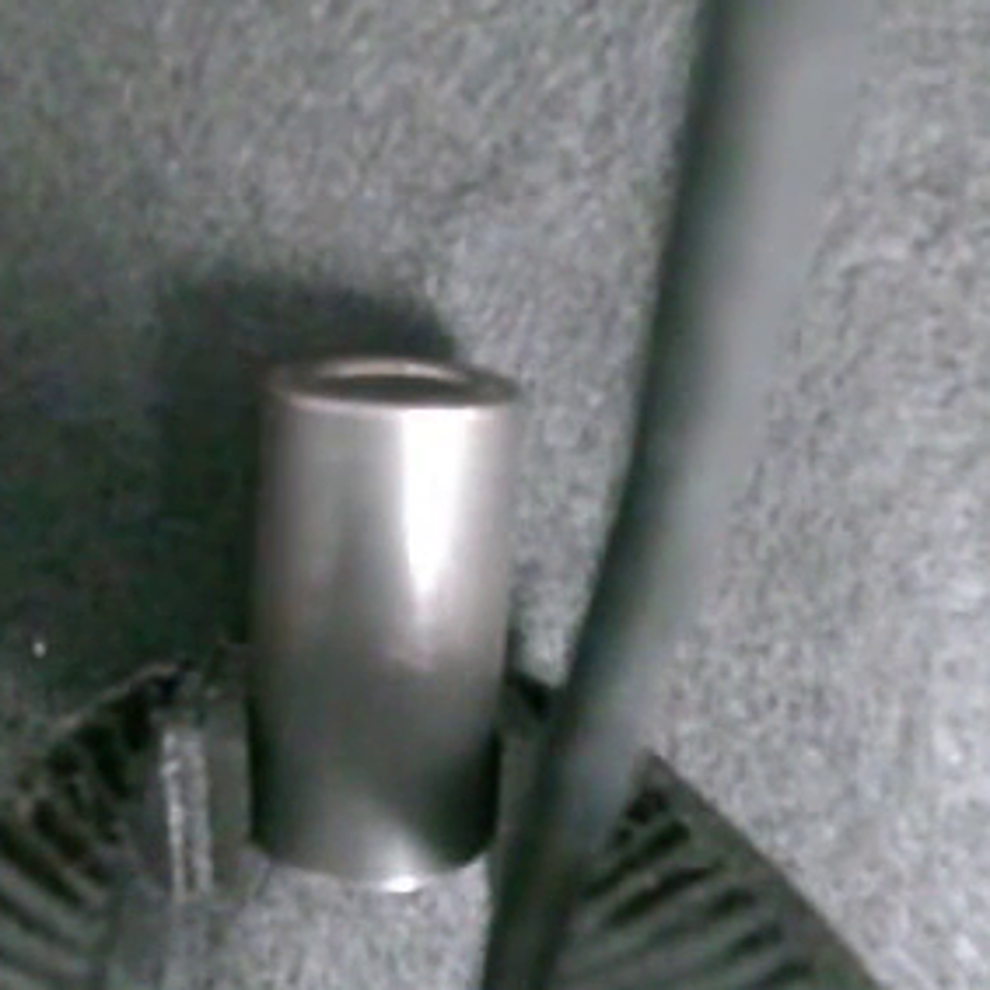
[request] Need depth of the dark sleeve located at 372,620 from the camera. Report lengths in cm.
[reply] 12.8 centimetres
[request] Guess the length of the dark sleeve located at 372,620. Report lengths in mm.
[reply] 44 millimetres
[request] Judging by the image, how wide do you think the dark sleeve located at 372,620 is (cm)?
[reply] 2.2 centimetres
